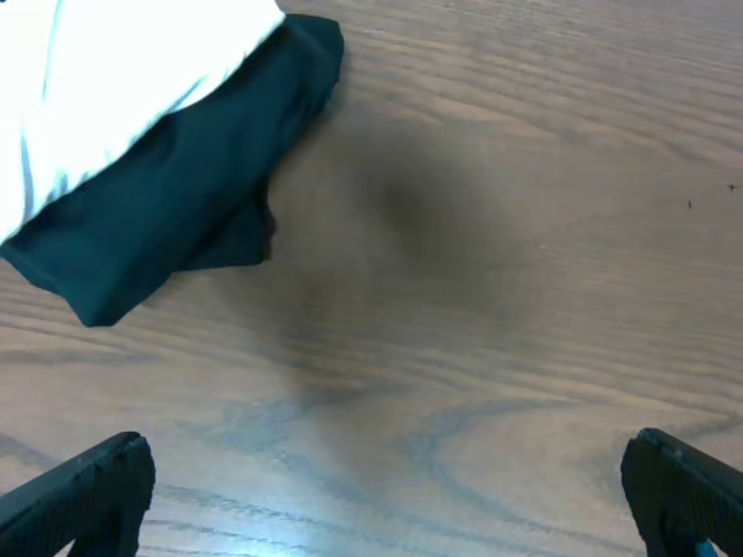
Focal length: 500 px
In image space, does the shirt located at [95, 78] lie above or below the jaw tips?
above
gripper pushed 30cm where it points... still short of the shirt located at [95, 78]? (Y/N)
N
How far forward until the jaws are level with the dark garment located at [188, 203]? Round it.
approximately 0.16m
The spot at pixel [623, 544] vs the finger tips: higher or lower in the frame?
lower
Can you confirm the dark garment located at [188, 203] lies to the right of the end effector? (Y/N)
N
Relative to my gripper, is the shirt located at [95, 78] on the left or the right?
left
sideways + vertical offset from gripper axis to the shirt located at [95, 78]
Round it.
left: 0.12m / up: 0.06m
